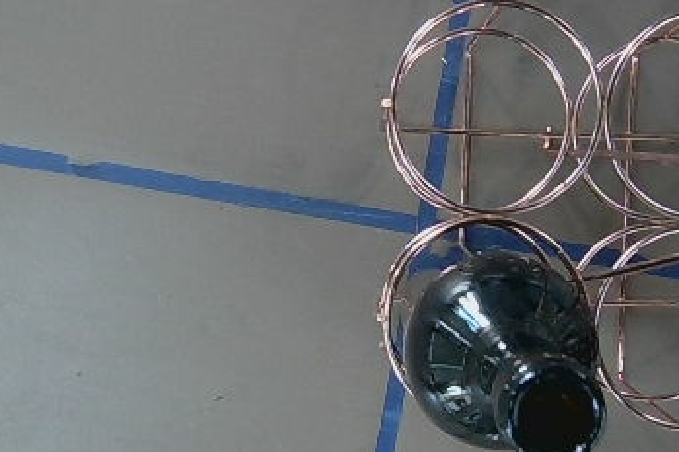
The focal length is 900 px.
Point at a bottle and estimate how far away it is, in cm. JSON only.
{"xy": [481, 339], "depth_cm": 30.5}
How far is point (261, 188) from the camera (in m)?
0.470
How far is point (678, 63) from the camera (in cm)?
47.2
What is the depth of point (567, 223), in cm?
47.7
